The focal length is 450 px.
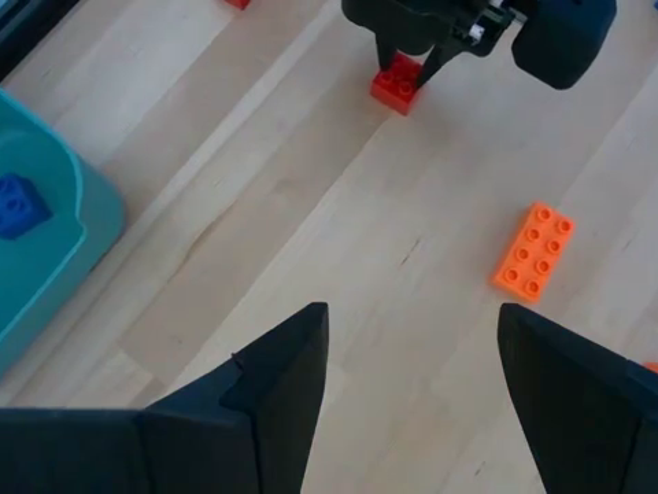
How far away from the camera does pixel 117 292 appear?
0.320 meters

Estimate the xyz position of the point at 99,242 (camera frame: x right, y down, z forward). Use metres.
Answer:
(-0.144, -0.003, 0.292)

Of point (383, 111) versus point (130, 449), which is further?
point (383, 111)

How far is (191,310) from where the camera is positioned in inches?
12.45

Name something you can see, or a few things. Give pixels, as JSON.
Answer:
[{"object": "teal bin", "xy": [56, 261]}]

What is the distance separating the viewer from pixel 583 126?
32.4 cm

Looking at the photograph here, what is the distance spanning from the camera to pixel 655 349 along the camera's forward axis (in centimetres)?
29.7

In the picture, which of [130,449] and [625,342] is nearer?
[130,449]

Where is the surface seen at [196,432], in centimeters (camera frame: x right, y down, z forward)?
(-1.5, 2.1, 5.2)

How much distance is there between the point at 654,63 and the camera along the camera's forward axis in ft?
1.080

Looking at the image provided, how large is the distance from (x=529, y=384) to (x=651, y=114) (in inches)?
13.52

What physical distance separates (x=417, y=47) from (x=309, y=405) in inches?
7.61

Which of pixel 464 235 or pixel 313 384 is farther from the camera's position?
pixel 464 235

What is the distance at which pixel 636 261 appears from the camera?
30.7 cm

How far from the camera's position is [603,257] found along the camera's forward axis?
0.309m

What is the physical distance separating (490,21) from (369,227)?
0.491ft

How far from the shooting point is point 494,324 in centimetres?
30.6

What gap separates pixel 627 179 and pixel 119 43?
39.7cm
